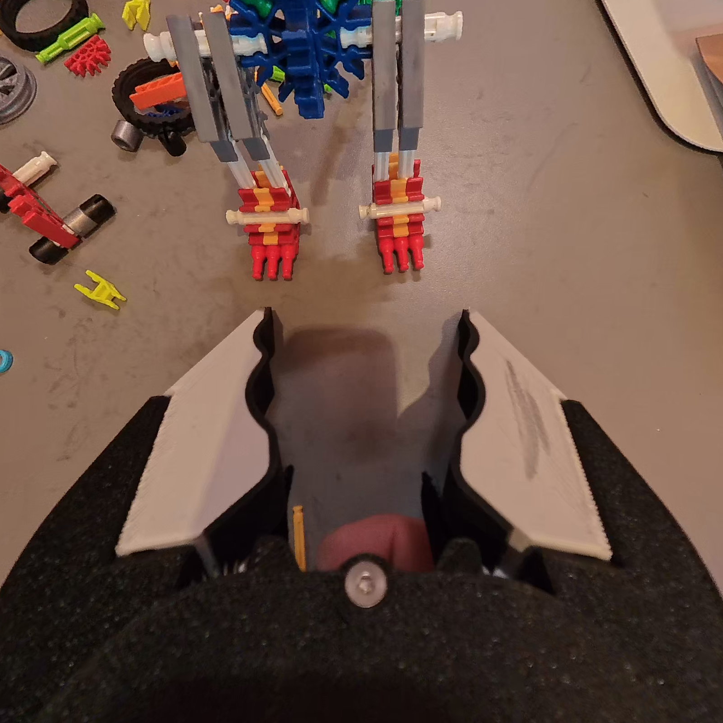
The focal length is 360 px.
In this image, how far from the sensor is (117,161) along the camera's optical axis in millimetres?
174

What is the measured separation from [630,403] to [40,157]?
277mm

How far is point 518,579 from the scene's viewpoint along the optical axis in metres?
0.066

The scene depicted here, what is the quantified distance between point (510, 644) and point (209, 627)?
0.038 metres

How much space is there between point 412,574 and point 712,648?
0.041 meters

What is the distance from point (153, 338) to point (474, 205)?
15.1 centimetres

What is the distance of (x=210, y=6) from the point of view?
187 millimetres

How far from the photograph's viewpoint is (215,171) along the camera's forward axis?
171mm

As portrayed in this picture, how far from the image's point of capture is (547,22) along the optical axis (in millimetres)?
175

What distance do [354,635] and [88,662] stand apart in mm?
34

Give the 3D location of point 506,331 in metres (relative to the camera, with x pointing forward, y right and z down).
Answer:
(0.149, 0.060, -0.013)

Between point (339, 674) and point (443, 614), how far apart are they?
0.58 inches

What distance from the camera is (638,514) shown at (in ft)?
0.213

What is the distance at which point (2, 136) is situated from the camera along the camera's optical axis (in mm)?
180

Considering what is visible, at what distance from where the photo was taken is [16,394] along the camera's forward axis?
0.512 ft

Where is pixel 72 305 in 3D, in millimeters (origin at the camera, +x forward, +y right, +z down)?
(162, -126, -25)

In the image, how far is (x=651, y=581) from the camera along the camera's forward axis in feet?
0.184

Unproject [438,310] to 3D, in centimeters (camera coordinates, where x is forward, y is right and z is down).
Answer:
(15.3, 3.3, -2.2)
